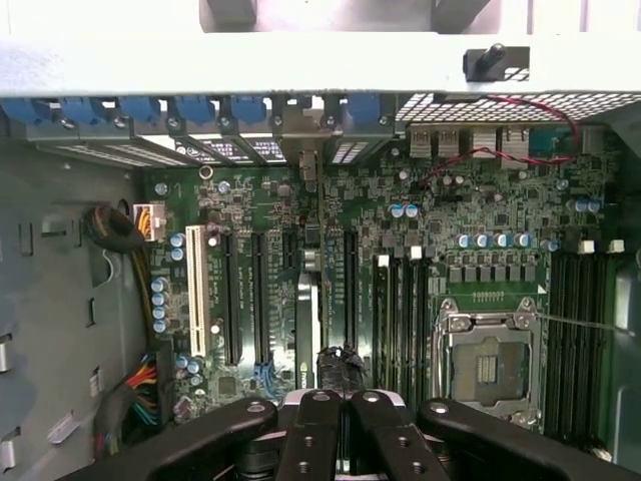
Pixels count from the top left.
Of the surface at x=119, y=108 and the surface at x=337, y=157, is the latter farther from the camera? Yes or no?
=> yes
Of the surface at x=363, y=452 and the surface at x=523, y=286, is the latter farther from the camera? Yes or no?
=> yes
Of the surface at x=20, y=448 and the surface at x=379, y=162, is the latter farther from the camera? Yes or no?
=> yes
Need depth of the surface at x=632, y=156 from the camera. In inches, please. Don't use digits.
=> ten inches
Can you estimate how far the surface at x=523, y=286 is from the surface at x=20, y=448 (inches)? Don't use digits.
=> eleven inches
